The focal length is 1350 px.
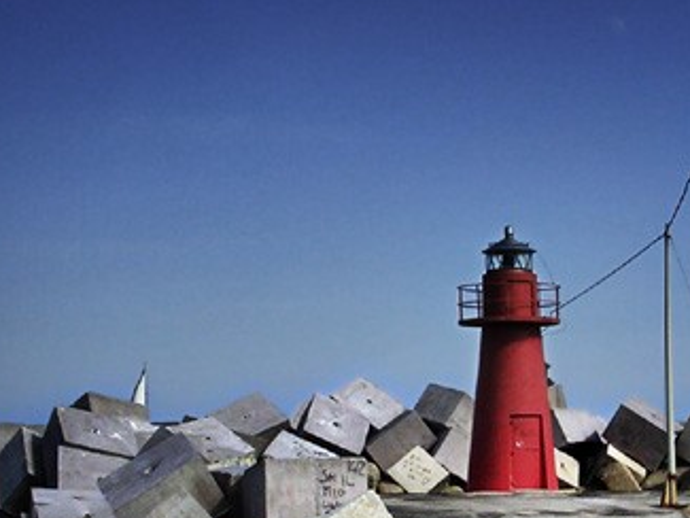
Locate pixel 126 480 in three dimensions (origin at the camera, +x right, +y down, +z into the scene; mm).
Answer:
(-2838, 2915, 17844)

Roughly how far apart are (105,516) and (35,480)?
4.47 m

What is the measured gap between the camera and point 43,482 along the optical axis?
21018 millimetres

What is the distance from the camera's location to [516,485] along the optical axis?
21.5m

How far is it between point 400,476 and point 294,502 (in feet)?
19.3

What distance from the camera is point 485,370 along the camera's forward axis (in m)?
21.7

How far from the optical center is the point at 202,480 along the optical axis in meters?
16.7

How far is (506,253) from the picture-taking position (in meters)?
22.1

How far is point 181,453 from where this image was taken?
17.1 meters

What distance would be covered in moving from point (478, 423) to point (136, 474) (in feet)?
21.0

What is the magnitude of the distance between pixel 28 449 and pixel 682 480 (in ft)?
34.5

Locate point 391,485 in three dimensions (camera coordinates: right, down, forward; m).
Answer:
(0.74, 3.63, 21.45)

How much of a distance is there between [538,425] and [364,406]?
3240 millimetres

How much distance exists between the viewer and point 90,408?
71.4ft

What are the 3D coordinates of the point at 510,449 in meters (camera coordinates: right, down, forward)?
(2.66, 3.07, 21.46)

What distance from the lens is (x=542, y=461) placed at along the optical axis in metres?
21.8

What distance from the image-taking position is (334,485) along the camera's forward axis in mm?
16333
